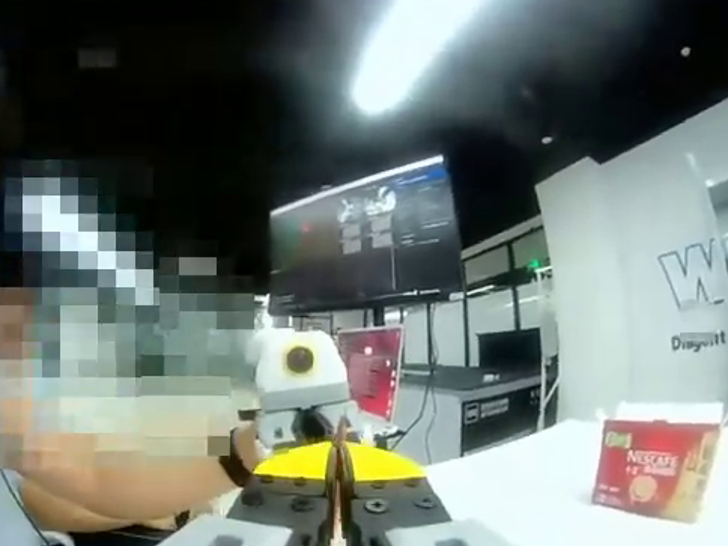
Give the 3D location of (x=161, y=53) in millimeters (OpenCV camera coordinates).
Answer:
(-1201, -1402, 1311)

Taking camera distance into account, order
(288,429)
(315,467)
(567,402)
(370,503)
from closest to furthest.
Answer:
(370,503), (315,467), (288,429), (567,402)

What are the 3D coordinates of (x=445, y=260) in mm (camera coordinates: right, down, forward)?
(184, -28, 698)

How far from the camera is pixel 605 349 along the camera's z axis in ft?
6.473

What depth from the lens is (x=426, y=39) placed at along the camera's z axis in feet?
4.211

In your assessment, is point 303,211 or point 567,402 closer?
point 303,211

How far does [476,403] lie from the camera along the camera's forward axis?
2127mm

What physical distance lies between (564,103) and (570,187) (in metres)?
0.882

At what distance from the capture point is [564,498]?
409 millimetres

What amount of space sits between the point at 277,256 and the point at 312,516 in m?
0.976

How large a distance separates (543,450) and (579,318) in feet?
6.609

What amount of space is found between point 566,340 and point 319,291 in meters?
2.421

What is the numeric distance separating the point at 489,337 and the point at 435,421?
1.782 m

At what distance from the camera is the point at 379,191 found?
0.814 meters

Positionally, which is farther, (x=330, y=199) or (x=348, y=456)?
(x=330, y=199)

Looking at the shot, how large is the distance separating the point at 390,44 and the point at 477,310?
12.313ft

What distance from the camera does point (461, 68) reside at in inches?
64.99

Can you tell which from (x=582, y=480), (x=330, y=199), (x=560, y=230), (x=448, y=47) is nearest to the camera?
(x=582, y=480)

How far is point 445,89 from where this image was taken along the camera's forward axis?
1837mm

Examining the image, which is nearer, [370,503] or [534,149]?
[370,503]

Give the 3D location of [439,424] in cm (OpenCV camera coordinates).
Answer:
(60.7, 116.4, 221.6)

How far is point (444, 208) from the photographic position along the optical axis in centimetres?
71.6

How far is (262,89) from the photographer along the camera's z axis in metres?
1.791
